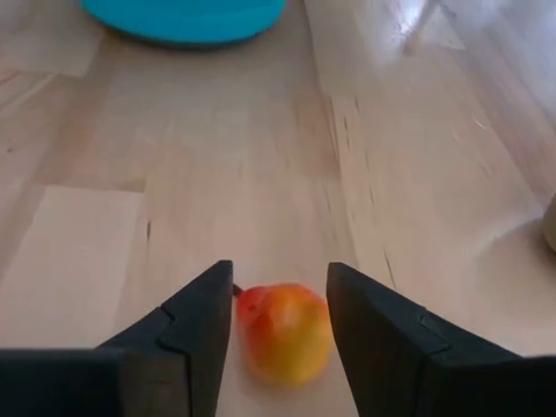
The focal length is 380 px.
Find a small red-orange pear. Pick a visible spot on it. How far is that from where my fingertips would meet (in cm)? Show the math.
Where the fingertips would meet: pixel (288, 275), depth ≈ 10.9 cm
Small red-orange pear: pixel (284, 326), depth ≈ 11.0 cm
Forward = object depth − fingertip depth = 11.0 − 10.9 = 0.1 cm
Right of the fingertips ≈ -0.1 cm
Down from the fingertips ≈ 1.5 cm
Straight-line distance = √(forward² + right² + down²) = √(0.1² + (-0.1)² + 1.5²) = 1.5 cm
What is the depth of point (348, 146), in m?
0.20
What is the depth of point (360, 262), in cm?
15.9
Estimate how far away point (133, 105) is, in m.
0.20
